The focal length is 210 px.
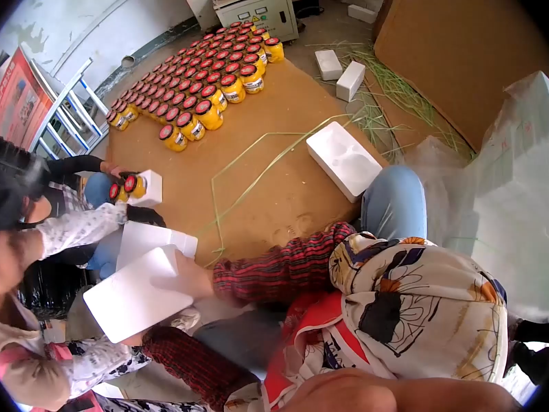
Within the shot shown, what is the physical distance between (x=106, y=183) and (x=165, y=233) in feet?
1.70

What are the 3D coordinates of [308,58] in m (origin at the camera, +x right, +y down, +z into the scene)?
(0.228, -0.953, 1.109)

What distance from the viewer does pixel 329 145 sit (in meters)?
0.58

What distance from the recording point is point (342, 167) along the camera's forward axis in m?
0.56

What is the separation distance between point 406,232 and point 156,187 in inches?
31.83

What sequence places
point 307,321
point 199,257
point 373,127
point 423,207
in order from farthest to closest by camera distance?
1. point 373,127
2. point 199,257
3. point 423,207
4. point 307,321

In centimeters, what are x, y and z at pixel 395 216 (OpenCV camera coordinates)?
(27.1, 2.3, 41.4)

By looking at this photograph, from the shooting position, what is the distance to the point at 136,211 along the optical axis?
56.0 centimetres

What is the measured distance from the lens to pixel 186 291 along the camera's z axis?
1.036ft

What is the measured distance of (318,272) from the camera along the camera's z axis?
33.3cm

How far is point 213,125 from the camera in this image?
0.73 metres

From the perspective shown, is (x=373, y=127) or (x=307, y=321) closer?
(x=307, y=321)

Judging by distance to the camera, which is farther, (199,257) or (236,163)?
(236,163)

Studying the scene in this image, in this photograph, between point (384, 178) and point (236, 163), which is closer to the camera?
point (384, 178)

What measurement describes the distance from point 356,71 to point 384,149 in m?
0.43

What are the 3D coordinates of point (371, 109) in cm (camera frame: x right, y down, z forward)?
(49.9, -49.2, 91.4)

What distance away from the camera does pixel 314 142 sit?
1.944 feet

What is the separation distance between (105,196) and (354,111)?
4.090 ft

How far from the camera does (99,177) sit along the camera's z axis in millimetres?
699

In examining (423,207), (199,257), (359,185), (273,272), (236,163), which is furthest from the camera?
(236,163)

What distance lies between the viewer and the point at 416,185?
39.6cm

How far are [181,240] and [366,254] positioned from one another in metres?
0.50

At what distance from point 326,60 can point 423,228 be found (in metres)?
1.06
